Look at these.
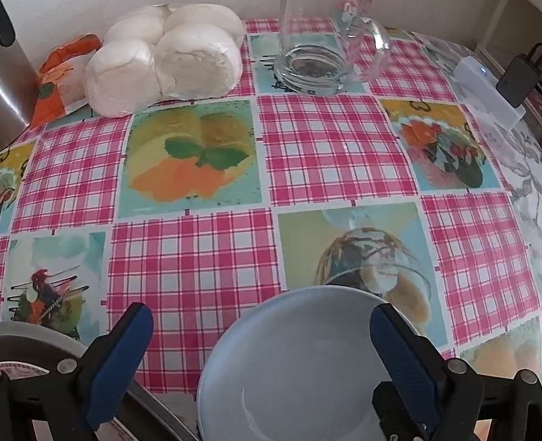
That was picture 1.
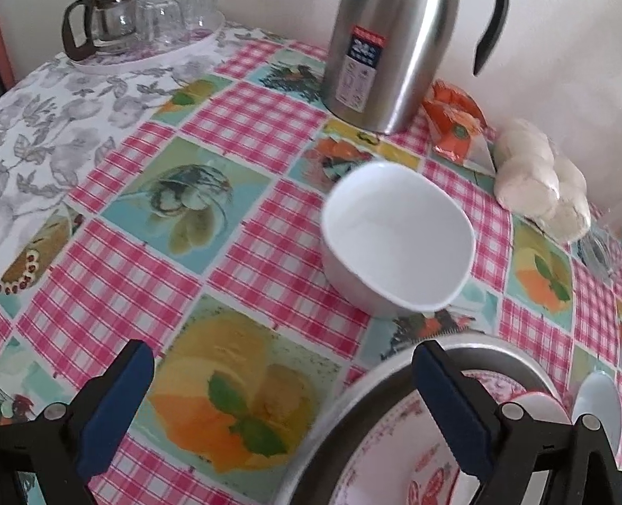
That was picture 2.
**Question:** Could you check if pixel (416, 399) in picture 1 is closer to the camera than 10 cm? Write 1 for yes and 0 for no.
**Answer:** 1

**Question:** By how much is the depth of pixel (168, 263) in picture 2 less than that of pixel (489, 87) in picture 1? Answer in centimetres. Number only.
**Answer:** 3.6

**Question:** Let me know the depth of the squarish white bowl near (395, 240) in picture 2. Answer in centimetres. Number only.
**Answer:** 27.7

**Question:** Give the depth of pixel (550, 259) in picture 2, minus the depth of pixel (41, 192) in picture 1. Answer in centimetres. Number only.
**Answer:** 10.7

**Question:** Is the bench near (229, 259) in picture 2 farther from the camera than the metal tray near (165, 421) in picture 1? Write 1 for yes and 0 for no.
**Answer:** 1

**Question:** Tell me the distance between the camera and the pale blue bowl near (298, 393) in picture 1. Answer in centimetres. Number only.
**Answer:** 13.6

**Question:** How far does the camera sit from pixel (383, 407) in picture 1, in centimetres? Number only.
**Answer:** 11.5

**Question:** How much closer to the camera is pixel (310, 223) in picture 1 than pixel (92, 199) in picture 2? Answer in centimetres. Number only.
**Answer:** 4.1

